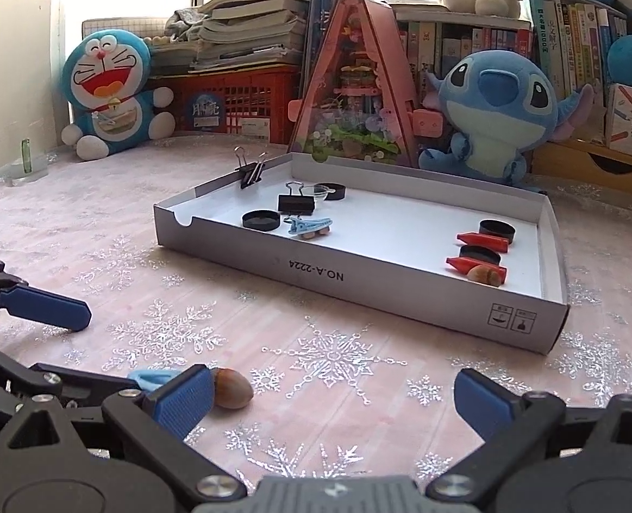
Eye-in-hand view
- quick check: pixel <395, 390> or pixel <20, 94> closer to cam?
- Pixel <395, 390>
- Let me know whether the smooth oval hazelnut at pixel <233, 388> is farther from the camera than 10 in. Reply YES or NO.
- NO
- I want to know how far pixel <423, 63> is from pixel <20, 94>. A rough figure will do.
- 27 in
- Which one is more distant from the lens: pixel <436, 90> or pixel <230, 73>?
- Pixel <230, 73>
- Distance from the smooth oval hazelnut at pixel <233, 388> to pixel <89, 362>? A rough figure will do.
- 4 in
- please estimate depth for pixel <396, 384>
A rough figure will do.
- 8 in
